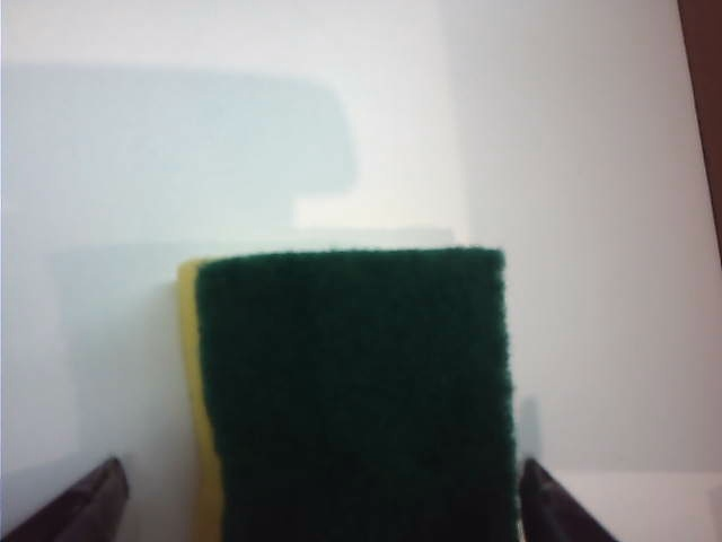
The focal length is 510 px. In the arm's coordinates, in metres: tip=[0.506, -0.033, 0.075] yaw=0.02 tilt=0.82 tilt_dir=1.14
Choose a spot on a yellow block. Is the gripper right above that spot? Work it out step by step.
Yellow block: at (204, 513)
Where the gripper would land: (310, 472)
Offset right in the picture ≈ -0.015 m
Offset up in the picture ≈ -0.012 m
Picture right, in the arm's axes = (cos(yaw), sin(yaw)) = (cos(0.02), sin(0.02)) = (1.000, 0.020)
Picture up, in the arm's axes = (-sin(yaw), cos(yaw)) = (-0.020, 1.000)
Move = offset right × picture right + offset up × picture up = -0.015 × (1.000, 0.020) + (-0.012) × (-0.020, 1.000) = (-0.015, -0.012) m
Goal = tip + move = (0.506, -0.033) + (-0.015, -0.012) = (0.491, -0.045) m
Distance to move = √((-0.015)² + (-0.012)²) = 0.019 m
Lined up (within 0.02 m)? 0.019 < 0.02, so yes
